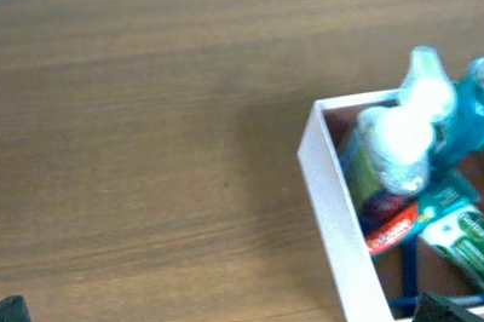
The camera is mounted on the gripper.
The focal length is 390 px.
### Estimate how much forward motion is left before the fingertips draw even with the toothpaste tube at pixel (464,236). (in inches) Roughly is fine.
About 9 in.

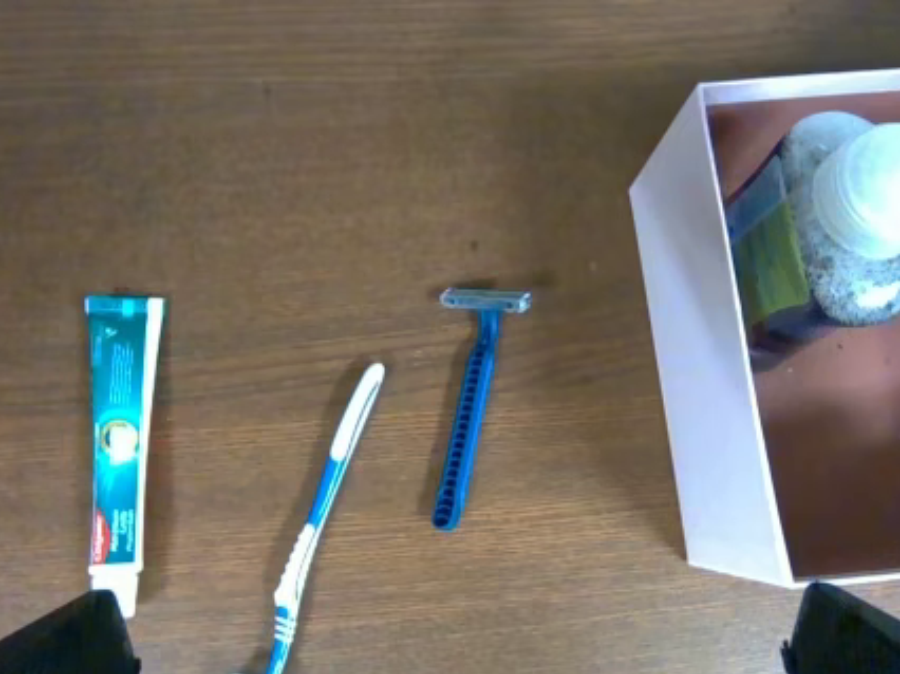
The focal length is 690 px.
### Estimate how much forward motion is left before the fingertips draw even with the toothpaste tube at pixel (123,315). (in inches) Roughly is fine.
About 9 in.

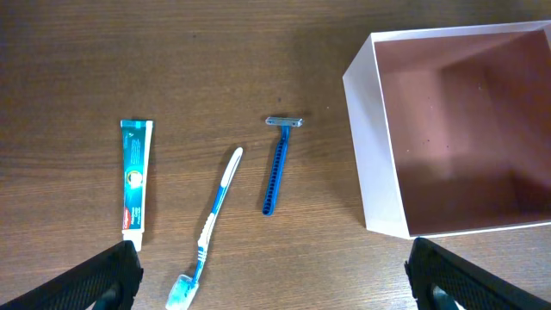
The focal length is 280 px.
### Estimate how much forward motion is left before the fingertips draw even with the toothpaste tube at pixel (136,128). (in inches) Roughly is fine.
About 9 in.

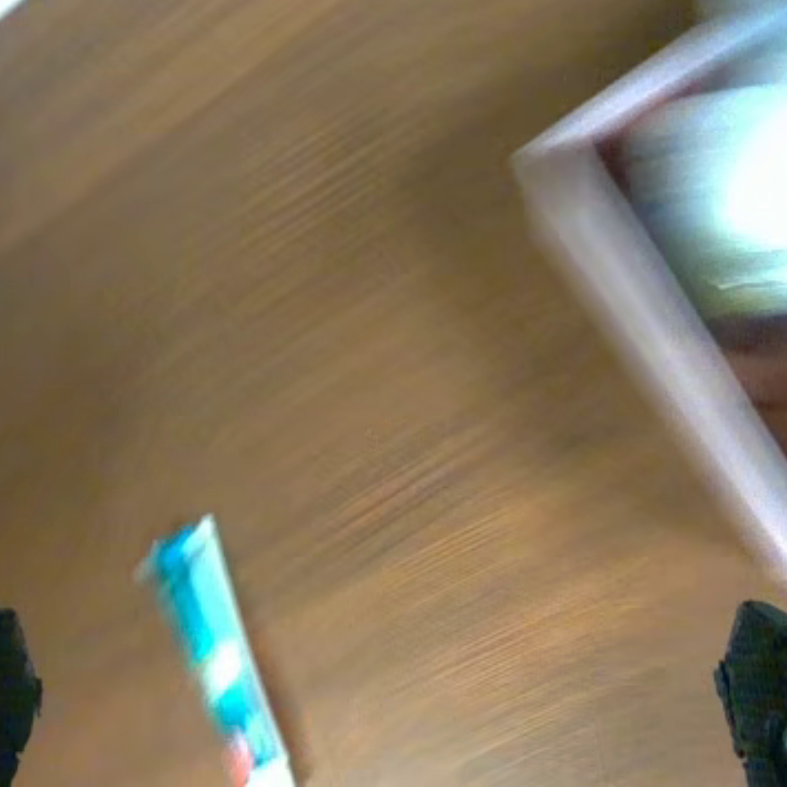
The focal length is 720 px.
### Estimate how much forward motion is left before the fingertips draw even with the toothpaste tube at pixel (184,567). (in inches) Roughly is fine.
About 9 in.

